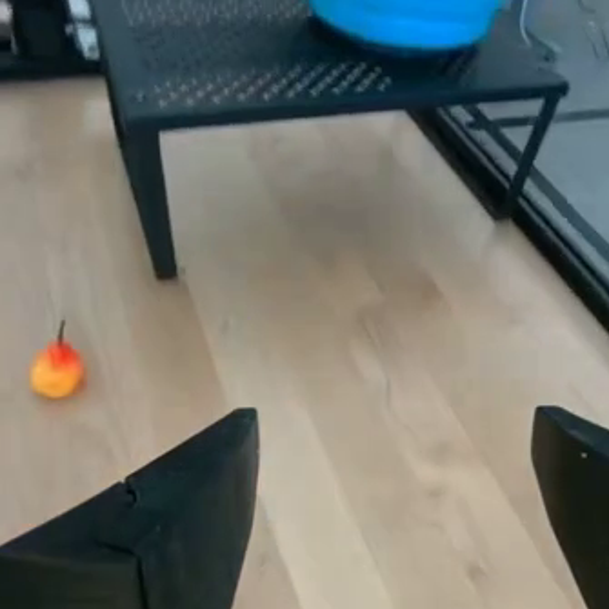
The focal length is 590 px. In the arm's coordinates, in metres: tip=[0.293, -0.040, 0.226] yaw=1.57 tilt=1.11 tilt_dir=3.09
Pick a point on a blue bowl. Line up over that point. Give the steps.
Blue bowl: at (393, 24)
Spot straight below the gripper: below the picture
Error right in the picture ≈ 0.032 m
Error up in the picture ≈ 0.358 m
Picture right, in the arm's axes = (cos(yaw), sin(yaw)) = (cos(1.57), sin(1.57)) = (0.001, 1.000)
Picture up, in the arm's axes = (-sin(yaw), cos(yaw)) = (-1.000, 0.001)
Move = error right * picture right + error up * picture up = 0.032 * (0.001, 1.000) + 0.358 * (-1.000, 0.001) = (-0.358, 0.032) m
Target = tip + move = (0.293, -0.040) + (-0.358, 0.032) = (-0.065, -0.008) m
Distance to move = sqrt((-0.358)^2 + 0.032^2) = 0.359 m
Lined up before moving (within 0.02 m)? 0.359 >= 0.02, so no
